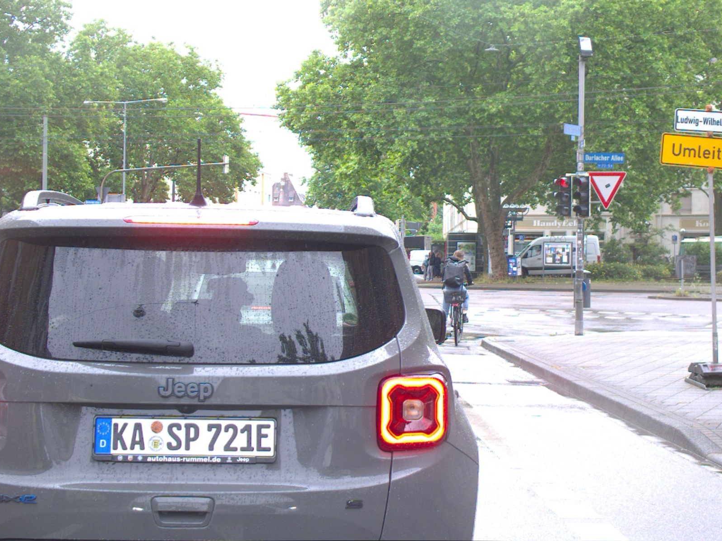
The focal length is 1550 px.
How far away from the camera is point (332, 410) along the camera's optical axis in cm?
437

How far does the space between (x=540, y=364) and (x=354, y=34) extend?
5667cm

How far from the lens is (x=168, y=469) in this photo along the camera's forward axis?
437 centimetres

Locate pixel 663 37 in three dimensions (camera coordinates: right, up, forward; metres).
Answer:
(13.78, 10.57, 70.46)

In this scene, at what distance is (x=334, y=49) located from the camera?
257 ft

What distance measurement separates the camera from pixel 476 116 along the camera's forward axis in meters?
71.7

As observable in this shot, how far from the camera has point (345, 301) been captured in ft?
14.3

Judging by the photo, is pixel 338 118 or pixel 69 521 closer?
pixel 69 521

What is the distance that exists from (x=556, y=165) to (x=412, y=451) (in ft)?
242

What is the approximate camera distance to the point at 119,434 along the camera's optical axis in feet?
14.3

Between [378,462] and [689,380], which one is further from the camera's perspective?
[689,380]

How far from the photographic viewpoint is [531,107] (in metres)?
70.5

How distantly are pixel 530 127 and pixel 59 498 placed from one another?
72.3 meters

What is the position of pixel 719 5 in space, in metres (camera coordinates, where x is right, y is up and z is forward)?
(16.67, 12.24, 71.91)

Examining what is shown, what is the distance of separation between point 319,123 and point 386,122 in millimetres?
4640

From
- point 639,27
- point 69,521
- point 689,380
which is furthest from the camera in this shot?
point 639,27

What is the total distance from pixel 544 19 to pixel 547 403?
54434 millimetres

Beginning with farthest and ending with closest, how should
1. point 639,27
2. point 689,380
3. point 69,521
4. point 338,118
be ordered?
point 338,118 > point 639,27 > point 689,380 > point 69,521

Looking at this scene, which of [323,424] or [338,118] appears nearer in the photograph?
[323,424]

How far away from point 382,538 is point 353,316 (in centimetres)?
64

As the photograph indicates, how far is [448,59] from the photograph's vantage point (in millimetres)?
76837

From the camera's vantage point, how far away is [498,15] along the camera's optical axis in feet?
231

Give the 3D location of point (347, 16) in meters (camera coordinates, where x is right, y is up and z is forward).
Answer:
(-0.67, 12.20, 74.68)
